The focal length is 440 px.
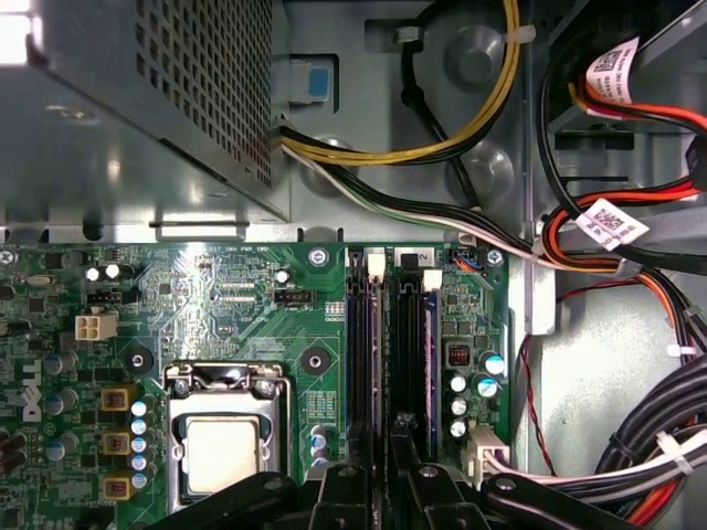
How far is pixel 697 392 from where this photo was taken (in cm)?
12.6

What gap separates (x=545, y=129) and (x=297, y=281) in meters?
0.11

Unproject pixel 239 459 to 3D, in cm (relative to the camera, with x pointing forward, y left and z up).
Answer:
(17.7, 4.6, -7.7)

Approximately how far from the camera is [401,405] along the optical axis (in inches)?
6.54

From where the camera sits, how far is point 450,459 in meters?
0.17

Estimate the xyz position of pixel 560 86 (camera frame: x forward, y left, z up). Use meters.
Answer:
(0.158, -0.076, 0.067)

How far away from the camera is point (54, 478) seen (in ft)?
0.60

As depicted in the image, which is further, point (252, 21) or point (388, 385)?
point (388, 385)

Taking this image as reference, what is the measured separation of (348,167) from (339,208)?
18 millimetres

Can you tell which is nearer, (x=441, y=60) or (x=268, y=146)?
(x=268, y=146)

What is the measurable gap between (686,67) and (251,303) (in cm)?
16.6

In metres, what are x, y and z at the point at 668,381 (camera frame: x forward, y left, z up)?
(0.133, -0.098, -0.034)

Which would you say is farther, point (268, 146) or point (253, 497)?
point (268, 146)

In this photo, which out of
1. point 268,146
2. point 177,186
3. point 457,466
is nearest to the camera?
point 177,186

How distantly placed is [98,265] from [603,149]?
0.22 m

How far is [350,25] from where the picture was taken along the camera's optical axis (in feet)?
0.63

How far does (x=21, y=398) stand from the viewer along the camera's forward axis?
185 millimetres

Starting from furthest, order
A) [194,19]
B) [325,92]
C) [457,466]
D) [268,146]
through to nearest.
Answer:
[325,92]
[457,466]
[268,146]
[194,19]

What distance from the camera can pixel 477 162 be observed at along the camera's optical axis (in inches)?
7.52

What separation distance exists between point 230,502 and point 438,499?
0.143ft

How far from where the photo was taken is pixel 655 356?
197 millimetres

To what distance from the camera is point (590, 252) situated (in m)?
0.16

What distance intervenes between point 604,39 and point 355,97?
0.10 metres
